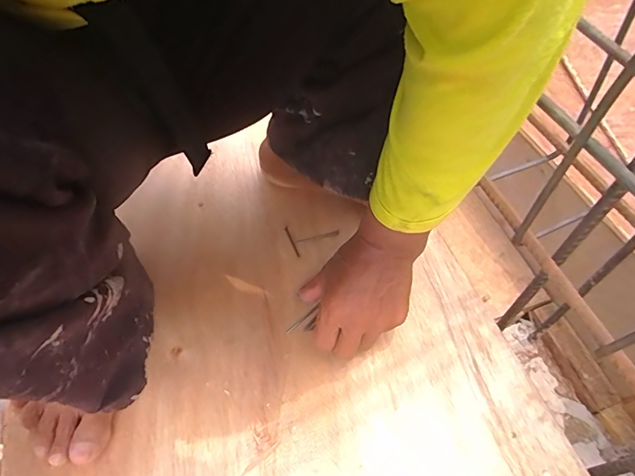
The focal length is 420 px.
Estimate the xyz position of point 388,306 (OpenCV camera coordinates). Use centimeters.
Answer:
(6.4, 6.2, 37.4)

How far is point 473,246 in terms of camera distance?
28.33 inches

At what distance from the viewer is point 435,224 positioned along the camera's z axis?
0.322m

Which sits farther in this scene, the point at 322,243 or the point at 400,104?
the point at 322,243

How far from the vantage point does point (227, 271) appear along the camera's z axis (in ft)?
1.562

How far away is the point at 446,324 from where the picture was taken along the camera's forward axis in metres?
0.440

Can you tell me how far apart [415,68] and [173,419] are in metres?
0.361

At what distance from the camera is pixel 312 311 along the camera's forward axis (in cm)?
44.1

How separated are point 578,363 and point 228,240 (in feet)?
1.766

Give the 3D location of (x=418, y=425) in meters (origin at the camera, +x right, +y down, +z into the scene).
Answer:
(0.093, 0.173, 0.383)

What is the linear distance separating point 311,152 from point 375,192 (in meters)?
0.111

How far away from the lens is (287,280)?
469mm

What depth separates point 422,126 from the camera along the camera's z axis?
0.750 ft

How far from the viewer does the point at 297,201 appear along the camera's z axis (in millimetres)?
531

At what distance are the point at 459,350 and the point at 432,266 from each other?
10.0cm

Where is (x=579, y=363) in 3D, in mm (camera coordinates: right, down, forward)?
(389, 187, 619)

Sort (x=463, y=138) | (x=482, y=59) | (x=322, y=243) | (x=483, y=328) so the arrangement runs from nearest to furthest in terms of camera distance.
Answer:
(x=482, y=59) < (x=463, y=138) < (x=483, y=328) < (x=322, y=243)

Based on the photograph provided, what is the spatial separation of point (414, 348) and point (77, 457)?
1.049 feet

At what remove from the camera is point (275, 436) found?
37.9 cm

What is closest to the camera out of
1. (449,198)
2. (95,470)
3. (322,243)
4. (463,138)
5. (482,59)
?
(482,59)

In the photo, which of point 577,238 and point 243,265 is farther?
point 243,265

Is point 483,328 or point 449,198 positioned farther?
point 483,328

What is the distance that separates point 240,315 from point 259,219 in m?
0.127
